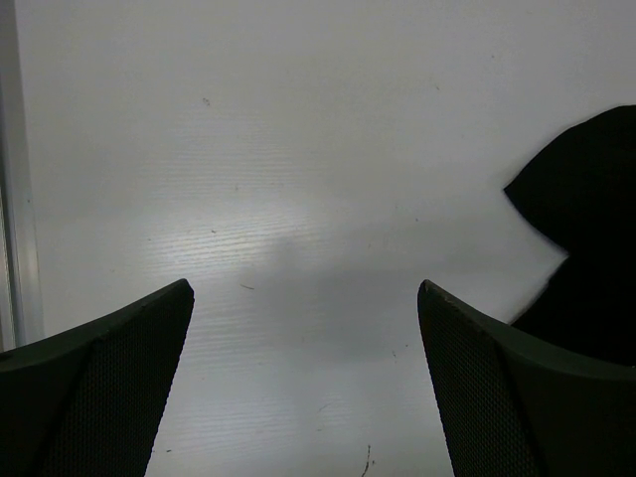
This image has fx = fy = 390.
The real-world distance between the surface at (481, 376) and the surface at (224, 325) is approximately 28.5 cm.
From the viewpoint of this photo, the surface at (481, 376) is 8.9 cm away.
Seen from the camera, the surface at (546, 106) lies at a depth of 37.9 cm.
The depth of the surface at (187, 200) is 34.5 cm.
Going straight from the surface at (546, 106) to the surface at (72, 264) covers 46.4 cm.
